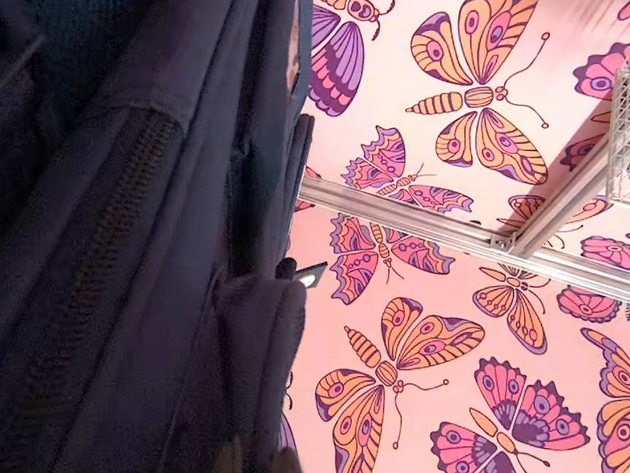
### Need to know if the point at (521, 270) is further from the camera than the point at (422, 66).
Yes

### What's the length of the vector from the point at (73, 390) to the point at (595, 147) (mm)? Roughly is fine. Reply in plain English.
718 millimeters

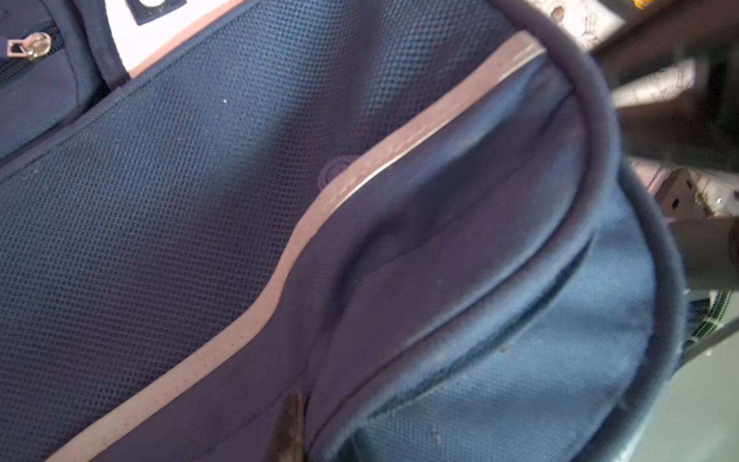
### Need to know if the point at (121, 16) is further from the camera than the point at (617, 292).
Yes

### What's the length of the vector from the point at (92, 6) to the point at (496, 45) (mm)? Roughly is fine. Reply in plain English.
160 millimeters

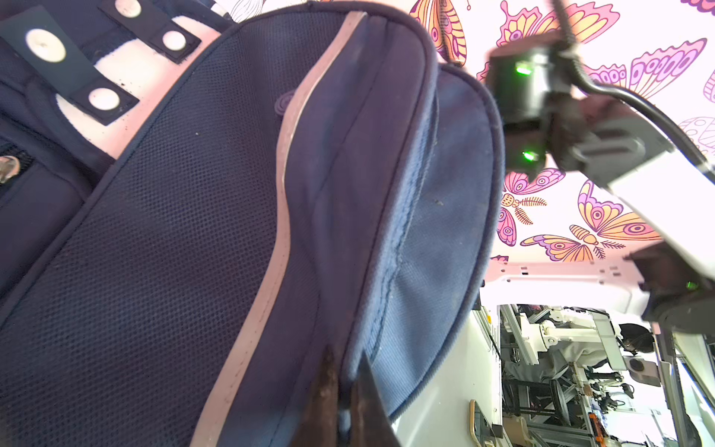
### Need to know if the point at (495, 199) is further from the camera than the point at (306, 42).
No

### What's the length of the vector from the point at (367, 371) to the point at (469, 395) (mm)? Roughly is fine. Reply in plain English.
718 millimeters

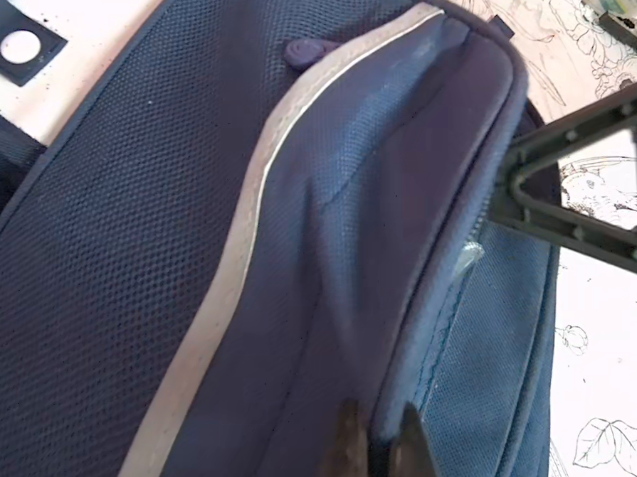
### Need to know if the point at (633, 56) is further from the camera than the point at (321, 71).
Yes

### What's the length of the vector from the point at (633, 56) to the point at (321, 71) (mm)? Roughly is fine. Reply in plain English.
444 millimeters

